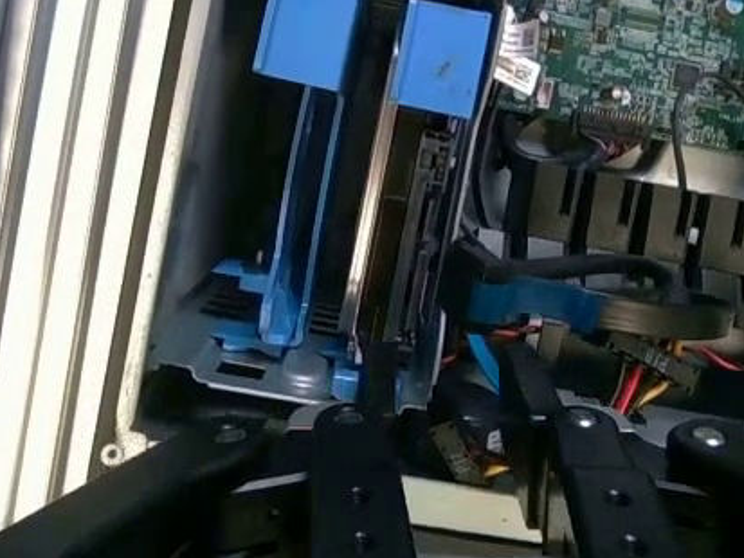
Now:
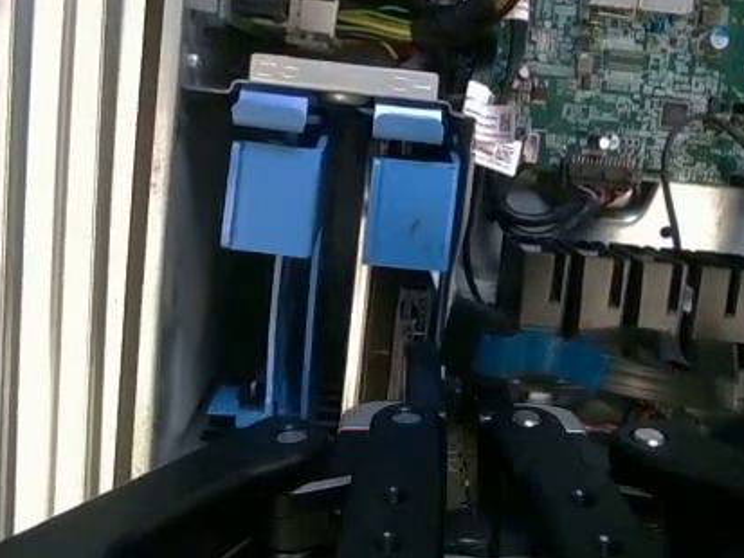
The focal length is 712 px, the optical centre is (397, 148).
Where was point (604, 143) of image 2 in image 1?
[616, 94]
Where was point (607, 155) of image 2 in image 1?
[619, 109]
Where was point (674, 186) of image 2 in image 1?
[682, 144]
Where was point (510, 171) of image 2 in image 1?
[527, 96]
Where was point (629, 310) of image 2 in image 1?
[637, 230]
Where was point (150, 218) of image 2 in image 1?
[191, 19]
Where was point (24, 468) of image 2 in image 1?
[2, 385]
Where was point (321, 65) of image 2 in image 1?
out of view
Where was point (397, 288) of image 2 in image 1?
[419, 137]
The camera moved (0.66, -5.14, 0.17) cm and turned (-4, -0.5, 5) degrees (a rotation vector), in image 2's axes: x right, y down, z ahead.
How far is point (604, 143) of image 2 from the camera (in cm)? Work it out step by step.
In image 1: (616, 94)
Lens distortion: small
Corrected for the turn = (616, 94) rotated by (4, 0.5, -5) degrees = (617, 24)
Shift in y = 24 - 143 = -119 px
Pixels from centre = 24 - 148 = -124 px
Depth = (focal length * move down - pixels from centre * move ahead) / shift = (712 * (-5.14) - (-124) * 0.17) / (-119) = (-3659.68 - (-21.08)) / (-119) = -3638.6 / (-119) = 30.6 cm
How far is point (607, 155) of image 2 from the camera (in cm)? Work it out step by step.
In image 1: (619, 109)
Lens distortion: small
Corrected for the turn = (619, 109) rotated by (4, 0.5, -5) degrees = (621, 39)
Shift in y = 39 - 155 = -116 px
Pixels from centre = 39 - 148 = -109 px
Depth = (focal length * move down - pixels from centre * move ahead) / shift = (712 * (-5.14) - (-109) * 0.17) / (-116) = (-3659.68 - (-18.53)) / (-116) = -3641.15 / (-116) = 31.4 cm
